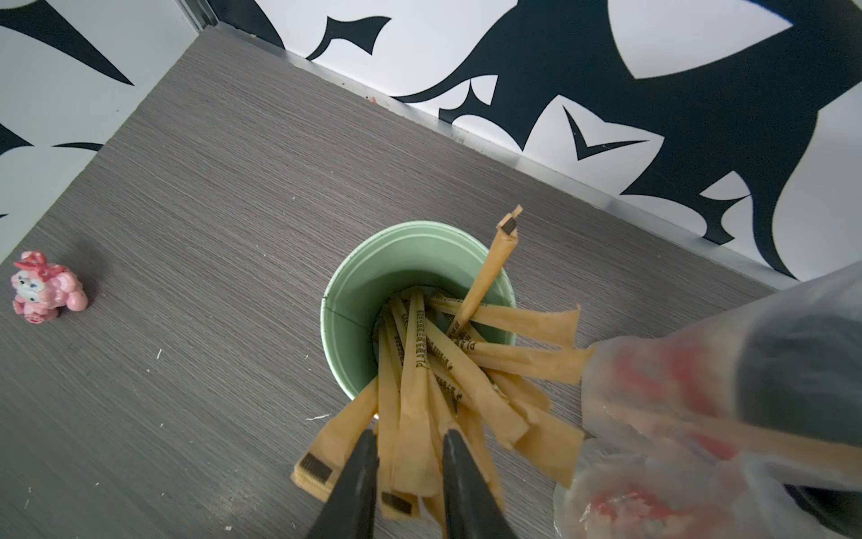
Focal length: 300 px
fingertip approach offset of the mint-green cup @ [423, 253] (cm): 12.5
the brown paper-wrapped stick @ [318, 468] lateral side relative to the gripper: left
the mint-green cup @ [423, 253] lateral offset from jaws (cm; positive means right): 0.4
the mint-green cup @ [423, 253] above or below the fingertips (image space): above
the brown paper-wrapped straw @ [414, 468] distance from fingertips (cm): 1.0
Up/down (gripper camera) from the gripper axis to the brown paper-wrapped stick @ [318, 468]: down
